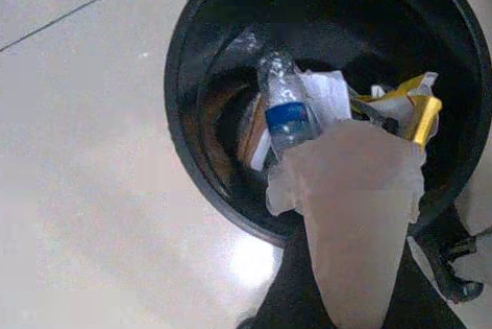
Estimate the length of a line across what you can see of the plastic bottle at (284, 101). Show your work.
Physical span ≈ 4.6 cm
Opposite edges: (268, 107), (307, 95)
Span in pixels = √((307 - 268)² + (107 - 95)²) = 41 px
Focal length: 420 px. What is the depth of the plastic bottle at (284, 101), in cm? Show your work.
Depth = focal length · physical span / span in pixels = 420 · 4.6 / 41 = 47.1 cm
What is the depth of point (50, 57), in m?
0.563
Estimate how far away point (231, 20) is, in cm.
38.2
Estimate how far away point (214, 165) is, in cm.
39.4
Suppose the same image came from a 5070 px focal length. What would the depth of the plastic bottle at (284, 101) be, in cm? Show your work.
Depth = focal length · physical span / span in pixels = 5070 · 4.6 / 41 = 568.8 cm
